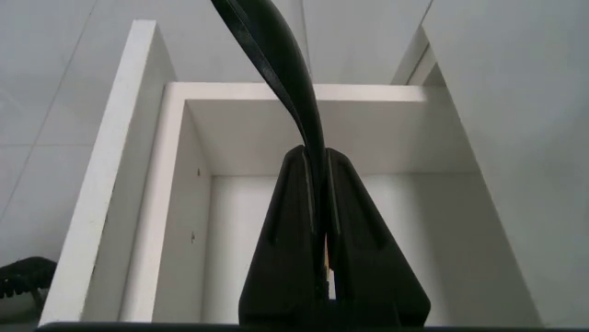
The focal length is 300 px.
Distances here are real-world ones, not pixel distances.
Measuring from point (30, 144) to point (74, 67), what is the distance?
0.912 ft

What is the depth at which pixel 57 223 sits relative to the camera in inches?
27.21

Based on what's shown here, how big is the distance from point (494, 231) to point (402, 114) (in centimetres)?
19.7

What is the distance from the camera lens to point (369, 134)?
11.91 inches

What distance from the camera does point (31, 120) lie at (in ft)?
2.71

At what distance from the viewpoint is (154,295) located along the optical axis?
0.592 feet

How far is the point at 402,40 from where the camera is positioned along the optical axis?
282 mm

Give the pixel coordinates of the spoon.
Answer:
[275,64]

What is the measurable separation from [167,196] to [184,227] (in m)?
0.04

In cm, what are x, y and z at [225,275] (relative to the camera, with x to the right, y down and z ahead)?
(-6.9, 11.2, 30.9)

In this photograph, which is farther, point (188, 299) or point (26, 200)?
point (26, 200)

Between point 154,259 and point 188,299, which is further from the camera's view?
point 188,299

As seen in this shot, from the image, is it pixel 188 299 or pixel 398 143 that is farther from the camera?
pixel 398 143

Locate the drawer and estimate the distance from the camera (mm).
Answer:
[247,92], 259 mm

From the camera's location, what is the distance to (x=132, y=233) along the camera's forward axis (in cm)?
19.0

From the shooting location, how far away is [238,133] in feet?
0.96

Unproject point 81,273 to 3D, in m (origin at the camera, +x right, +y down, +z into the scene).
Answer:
(-0.103, 0.052, 0.146)

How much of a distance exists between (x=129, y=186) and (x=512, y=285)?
0.38 meters

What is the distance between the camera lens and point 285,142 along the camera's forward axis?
310 millimetres
